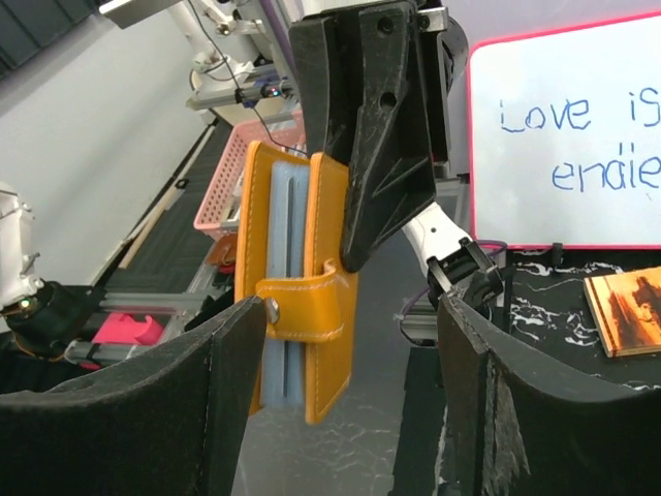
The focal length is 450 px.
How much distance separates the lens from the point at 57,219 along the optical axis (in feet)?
7.119

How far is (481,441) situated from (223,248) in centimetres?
79.2

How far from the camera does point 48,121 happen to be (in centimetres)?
213.8

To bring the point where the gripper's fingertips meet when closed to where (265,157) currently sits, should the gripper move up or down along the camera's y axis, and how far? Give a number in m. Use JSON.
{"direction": "up", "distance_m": 0.052}

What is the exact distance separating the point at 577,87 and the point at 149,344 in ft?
2.606

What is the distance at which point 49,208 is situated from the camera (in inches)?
84.23

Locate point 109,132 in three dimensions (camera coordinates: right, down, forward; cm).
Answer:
(-113.2, -59.5, 242.3)

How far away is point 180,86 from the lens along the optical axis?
285.7cm

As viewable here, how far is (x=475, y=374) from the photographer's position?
3.55 inches

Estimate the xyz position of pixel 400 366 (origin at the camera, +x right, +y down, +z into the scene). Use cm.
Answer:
(9.8, 16.4, 61.4)

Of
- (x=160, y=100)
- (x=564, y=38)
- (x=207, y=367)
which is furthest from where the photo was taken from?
(x=160, y=100)

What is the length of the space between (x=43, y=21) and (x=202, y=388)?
258.2cm

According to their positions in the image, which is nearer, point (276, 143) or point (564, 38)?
point (564, 38)

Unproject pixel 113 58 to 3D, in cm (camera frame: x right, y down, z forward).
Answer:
(-112.5, -98.8, 244.1)

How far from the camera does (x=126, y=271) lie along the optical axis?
2355 mm

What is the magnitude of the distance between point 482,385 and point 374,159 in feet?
0.457

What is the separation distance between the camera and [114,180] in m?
2.446

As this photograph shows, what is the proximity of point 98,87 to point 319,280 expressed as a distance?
2.625 metres

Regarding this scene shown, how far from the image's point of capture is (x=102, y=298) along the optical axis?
967 mm

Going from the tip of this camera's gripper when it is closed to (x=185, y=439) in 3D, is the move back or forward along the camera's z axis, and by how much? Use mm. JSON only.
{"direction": "back", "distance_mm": 65}

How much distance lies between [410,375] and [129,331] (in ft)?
1.767

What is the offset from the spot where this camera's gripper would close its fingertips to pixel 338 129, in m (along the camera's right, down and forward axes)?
(-0.002, -0.079, 0.079)

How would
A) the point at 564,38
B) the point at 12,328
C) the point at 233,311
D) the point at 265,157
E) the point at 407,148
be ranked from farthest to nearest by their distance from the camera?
1. the point at 12,328
2. the point at 564,38
3. the point at 407,148
4. the point at 265,157
5. the point at 233,311

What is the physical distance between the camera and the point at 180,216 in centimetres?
250.8

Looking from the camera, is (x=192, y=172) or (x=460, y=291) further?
(x=192, y=172)

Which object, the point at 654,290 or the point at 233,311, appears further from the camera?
the point at 654,290

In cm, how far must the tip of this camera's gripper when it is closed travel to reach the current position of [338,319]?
0.7
